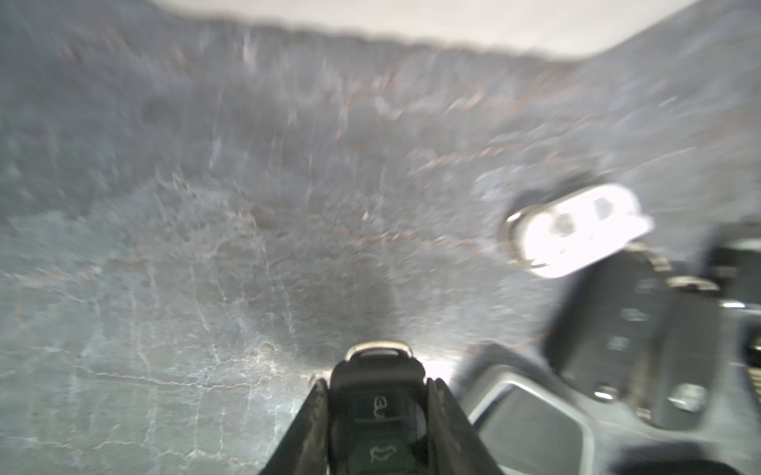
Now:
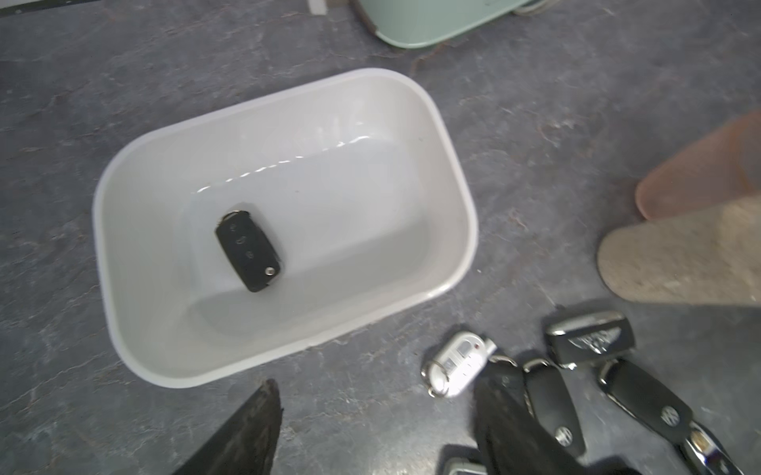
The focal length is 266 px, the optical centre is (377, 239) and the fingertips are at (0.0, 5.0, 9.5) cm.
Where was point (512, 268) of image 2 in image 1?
[724, 122]
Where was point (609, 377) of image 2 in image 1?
out of view
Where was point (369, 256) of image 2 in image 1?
out of view
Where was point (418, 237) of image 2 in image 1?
out of view
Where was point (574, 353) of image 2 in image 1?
[757, 291]
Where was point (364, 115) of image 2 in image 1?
out of view
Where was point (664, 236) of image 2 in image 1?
out of view
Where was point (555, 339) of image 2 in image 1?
[742, 258]
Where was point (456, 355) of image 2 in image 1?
[587, 214]
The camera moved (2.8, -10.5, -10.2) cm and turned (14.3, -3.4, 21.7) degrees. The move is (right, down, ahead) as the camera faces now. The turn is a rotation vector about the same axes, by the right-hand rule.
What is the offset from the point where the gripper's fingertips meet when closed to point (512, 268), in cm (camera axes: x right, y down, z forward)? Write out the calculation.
Match in image 1: (724, 122)
Lens distortion: small
Without the rotation = (724, 122) rotated by (-14.3, 3.4, -21.7) degrees = (666, 76)
Parallax in y = 76 − 268 = -192 px
Pixels from centre = 76 − 239 = -163 px
Depth = (focal length × move down − pixels from centre × move ahead) / parallax = (266 × (-10.5) − (-163) × (-10.2)) / (-192) = (-2793 − 1662.6) / (-192) = -4455.6 / (-192) = 23.2 cm
Right of the camera = (x − centre x) × depth / focal length = (512 − 377) × 23.2 / 266 = 11.8 cm
Down from the camera = (y − centre y) × depth / focal length = (268 − 239) × 23.2 / 266 = 2.5 cm
From the fingertips = (right, down, depth) − fingertips = (11.8, 2.5, 23.2) − (0.0, 5.0, 9.5) = (11.8, -2.5, 13.7) cm
Between the fingers? no
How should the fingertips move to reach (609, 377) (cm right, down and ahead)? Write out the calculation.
Match in image 1: out of view, so can't triangulate
Depth by eye ≈ 21.3 cm
Right of the camera ≈ 18.7 cm
Down from the camera ≈ 10.4 cm
From the fingertips = (right, down, depth) − fingertips = (18.7, 10.4, 21.3) − (0.0, 5.0, 9.5) = (18.7, 5.4, 11.8) cm
Between the fingers? no
